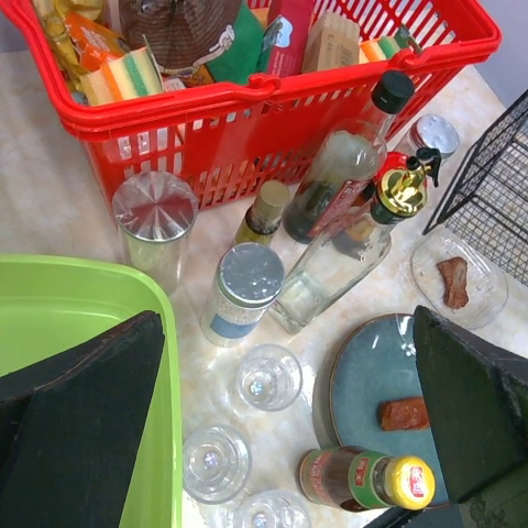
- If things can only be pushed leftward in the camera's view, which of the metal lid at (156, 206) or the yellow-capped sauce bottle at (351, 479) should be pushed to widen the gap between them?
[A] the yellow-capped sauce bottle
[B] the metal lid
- B
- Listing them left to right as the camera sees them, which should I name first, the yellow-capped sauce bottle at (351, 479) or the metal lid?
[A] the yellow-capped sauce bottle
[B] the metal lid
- B
